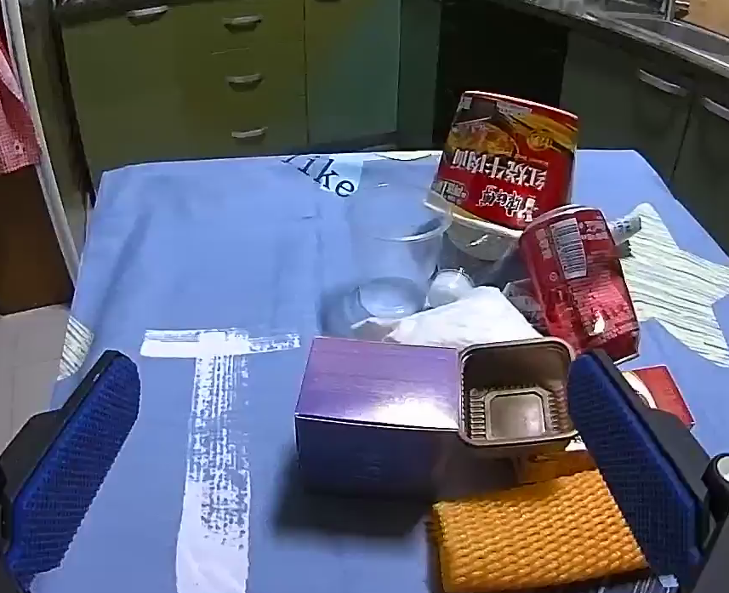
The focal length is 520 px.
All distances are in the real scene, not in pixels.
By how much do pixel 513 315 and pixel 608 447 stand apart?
249 millimetres

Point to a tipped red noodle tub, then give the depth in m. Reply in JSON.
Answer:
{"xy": [508, 160], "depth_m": 0.390}

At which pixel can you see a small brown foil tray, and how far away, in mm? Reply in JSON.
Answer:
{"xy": [512, 402], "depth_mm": 304}

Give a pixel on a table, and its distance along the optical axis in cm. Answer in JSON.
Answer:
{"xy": [197, 232], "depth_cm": 48.2}

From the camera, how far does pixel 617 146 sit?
113.7 centimetres

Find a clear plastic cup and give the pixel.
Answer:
(393, 249)

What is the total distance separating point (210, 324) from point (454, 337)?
0.623 feet

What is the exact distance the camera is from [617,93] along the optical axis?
3.528 ft

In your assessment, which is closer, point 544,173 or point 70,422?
point 70,422

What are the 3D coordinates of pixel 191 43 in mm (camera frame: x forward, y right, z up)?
(1577, -596, 852)

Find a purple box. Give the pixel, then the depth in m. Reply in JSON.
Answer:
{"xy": [376, 411], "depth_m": 0.246}

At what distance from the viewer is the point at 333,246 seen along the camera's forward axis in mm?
473

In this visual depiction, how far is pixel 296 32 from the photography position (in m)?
1.709

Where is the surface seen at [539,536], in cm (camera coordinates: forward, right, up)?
(24.1, 9.0, -12.7)

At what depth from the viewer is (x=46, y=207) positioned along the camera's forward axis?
118.3 cm

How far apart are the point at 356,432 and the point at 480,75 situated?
5.069 feet

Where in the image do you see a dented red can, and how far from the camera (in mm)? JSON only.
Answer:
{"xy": [580, 283], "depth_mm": 320}

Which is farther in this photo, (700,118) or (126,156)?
(126,156)

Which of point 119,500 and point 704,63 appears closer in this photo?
point 119,500

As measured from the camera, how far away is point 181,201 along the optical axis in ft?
1.677

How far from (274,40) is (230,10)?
0.658 ft

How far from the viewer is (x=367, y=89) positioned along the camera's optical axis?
6.491 feet

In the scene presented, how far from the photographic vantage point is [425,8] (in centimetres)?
166.0
